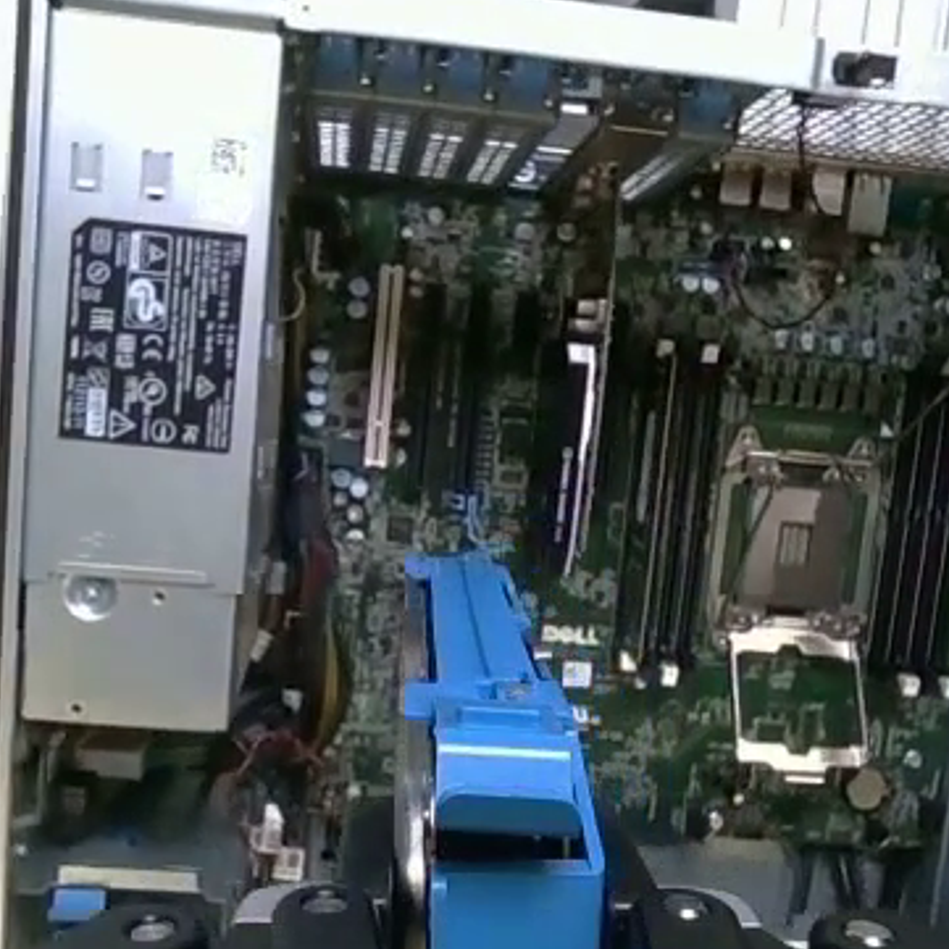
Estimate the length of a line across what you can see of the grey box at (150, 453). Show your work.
Physical size ≈ 20.8 cm
Endpoints: (137, 727), (171, 21)
Apparent size = sqrt((171 - 137)^2 + (727 - 21)^2) = 707 px
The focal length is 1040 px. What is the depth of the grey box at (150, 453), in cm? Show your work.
Distance from the camera = focal length * physical size / apparent size = 1040 * 20.8 / 707 = 30.6 cm
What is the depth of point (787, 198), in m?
0.444
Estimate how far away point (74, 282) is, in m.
0.301
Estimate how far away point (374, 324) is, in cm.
44.9
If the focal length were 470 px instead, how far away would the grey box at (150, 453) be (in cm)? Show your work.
Distance from the camera = focal length * physical size / apparent size = 470 * 20.8 / 707 = 13.8 cm
